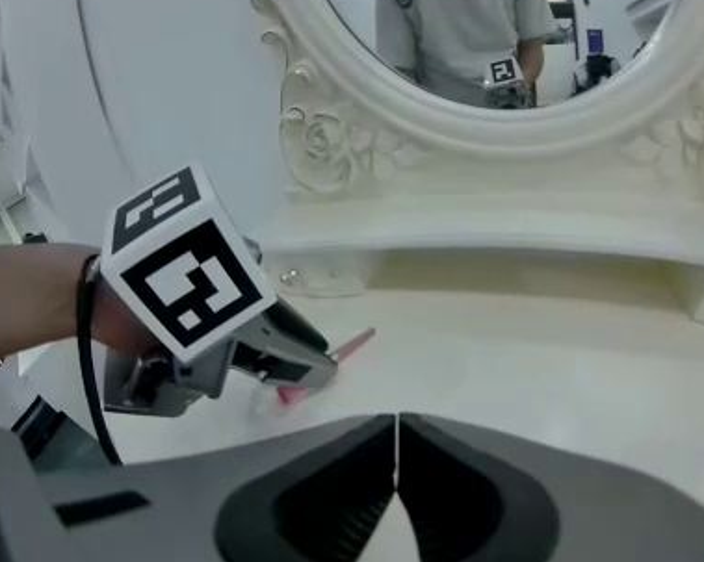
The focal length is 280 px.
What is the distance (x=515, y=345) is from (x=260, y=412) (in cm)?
25.3

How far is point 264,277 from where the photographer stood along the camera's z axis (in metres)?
0.150

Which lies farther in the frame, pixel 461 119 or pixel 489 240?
pixel 461 119

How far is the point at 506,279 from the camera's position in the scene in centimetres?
30.8

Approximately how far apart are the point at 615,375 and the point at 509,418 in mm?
103

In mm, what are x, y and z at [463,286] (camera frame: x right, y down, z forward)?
(136, 7, 323)

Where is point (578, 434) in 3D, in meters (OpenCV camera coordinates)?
(0.157, 0.114, 0.146)

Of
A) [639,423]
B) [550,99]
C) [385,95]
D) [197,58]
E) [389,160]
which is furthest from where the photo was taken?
[197,58]

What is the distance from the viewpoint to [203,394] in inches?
6.67

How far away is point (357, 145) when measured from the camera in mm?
351

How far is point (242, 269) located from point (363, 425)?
0.095m

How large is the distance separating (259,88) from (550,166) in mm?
428

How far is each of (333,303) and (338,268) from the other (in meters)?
0.054

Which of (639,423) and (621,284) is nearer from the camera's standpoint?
(639,423)

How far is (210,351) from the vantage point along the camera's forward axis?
0.162 metres

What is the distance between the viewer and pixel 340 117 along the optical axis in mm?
334

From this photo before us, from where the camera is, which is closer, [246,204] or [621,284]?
[621,284]

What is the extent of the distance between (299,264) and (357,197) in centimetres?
12.9

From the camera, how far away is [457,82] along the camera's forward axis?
25.8 cm

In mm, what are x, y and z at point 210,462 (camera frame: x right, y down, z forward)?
(-40, 49, 68)

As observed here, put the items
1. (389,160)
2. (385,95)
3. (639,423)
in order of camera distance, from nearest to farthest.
1. (639,423)
2. (385,95)
3. (389,160)

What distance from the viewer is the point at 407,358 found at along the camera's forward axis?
0.261m

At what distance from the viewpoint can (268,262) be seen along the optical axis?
38.3cm
